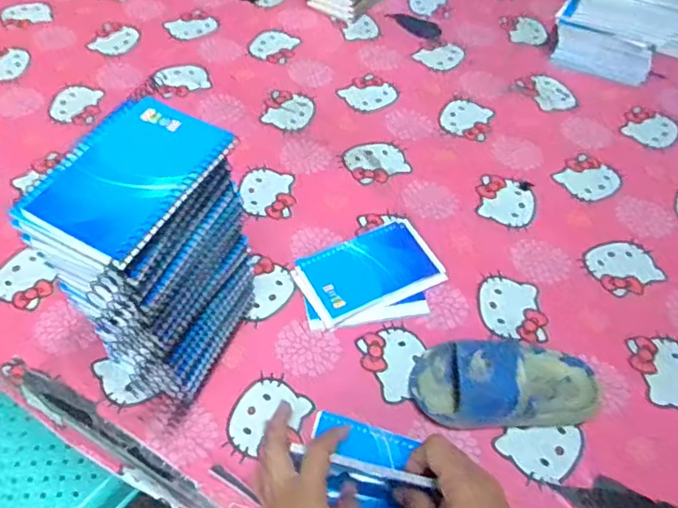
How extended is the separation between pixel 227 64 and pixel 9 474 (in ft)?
2.161

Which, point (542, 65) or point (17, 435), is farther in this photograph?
point (542, 65)

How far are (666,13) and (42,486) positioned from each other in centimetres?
106.0

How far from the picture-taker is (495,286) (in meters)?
0.669

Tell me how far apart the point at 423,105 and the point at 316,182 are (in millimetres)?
224

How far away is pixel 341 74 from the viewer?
88.1 centimetres

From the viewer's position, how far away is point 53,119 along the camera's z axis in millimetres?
785

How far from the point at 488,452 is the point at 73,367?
1.352 ft

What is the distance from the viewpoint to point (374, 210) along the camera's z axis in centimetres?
72.4

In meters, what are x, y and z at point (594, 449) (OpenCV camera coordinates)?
(0.238, 0.183, 0.566)

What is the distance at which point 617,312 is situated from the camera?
660mm

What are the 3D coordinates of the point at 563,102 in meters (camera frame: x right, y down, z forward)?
(0.323, -0.220, 0.865)

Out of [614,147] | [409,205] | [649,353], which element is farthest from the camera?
[614,147]

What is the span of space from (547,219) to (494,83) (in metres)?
0.266

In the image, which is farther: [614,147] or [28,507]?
[614,147]

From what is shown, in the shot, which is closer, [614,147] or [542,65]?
[614,147]

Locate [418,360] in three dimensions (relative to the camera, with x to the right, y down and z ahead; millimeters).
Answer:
(80, 107, 597)

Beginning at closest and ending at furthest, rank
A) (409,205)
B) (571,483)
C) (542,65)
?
(571,483), (409,205), (542,65)

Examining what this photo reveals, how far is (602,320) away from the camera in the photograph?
65.2 cm

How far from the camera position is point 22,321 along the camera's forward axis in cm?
59.9

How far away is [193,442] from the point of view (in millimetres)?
537

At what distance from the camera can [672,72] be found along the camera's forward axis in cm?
93.0

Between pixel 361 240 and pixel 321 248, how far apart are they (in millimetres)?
48
